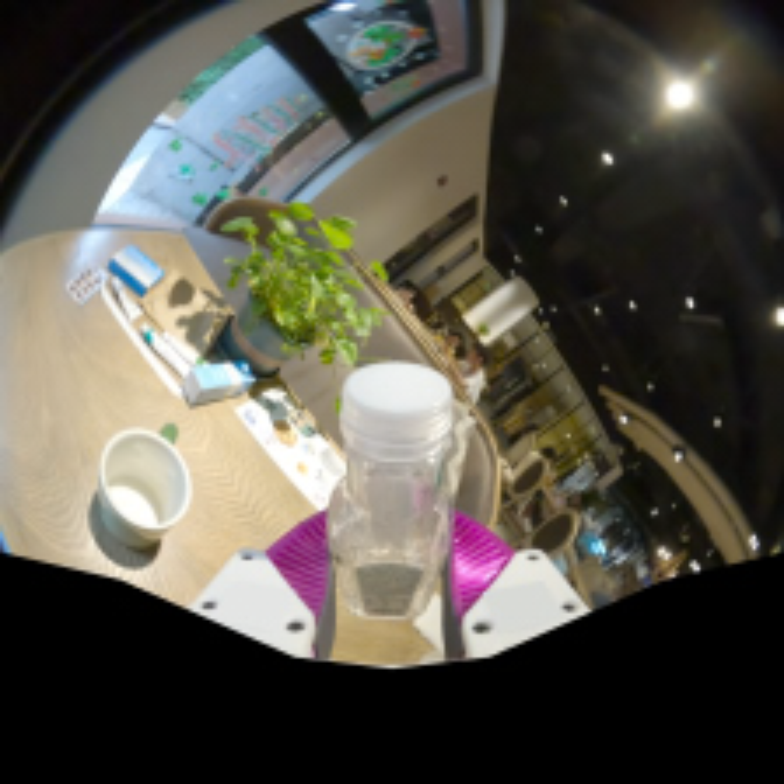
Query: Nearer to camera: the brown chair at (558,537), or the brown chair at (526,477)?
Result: the brown chair at (558,537)
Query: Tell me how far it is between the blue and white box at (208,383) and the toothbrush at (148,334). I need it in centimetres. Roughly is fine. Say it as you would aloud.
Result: thirteen centimetres
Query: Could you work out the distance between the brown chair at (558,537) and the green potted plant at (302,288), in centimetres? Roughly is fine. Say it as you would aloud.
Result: two hundred forty-nine centimetres
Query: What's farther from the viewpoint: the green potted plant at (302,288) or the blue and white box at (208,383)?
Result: the green potted plant
